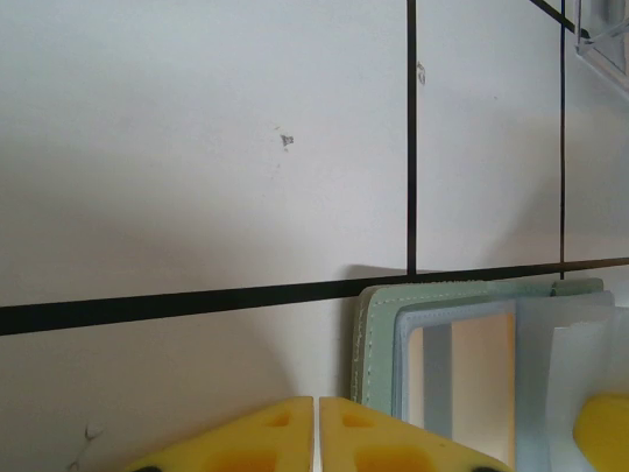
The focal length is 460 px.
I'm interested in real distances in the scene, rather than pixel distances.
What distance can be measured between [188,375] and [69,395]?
0.063 ft

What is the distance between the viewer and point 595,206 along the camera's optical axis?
0.213 metres

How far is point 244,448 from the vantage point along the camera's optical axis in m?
0.069

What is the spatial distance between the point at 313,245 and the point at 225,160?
27mm

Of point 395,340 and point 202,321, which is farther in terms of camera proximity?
point 395,340

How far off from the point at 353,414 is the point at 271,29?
0.075 metres

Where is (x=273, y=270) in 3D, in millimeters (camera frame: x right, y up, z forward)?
(-8, -7, 92)

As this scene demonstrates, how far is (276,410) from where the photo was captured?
8.1 centimetres

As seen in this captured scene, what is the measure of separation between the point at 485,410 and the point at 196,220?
103mm

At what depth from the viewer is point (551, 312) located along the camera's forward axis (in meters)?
0.140

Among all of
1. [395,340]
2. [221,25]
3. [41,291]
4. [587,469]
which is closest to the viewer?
[41,291]

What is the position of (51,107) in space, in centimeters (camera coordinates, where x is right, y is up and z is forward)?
(-3.8, 1.9, 6.7)

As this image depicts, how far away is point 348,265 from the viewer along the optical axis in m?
0.106

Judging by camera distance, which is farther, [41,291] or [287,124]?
[287,124]

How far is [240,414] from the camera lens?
0.087m

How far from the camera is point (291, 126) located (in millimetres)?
96

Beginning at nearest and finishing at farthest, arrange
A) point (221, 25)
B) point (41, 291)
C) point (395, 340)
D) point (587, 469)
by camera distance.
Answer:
point (41, 291) → point (221, 25) → point (395, 340) → point (587, 469)

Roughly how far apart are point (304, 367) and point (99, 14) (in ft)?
0.244

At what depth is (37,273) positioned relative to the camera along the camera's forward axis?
2.57 inches

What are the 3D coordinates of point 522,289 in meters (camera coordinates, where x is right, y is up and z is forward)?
(0.070, -0.018, 0.154)

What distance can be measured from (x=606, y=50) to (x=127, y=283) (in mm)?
229

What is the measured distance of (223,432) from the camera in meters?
0.073

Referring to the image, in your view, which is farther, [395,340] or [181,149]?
[395,340]
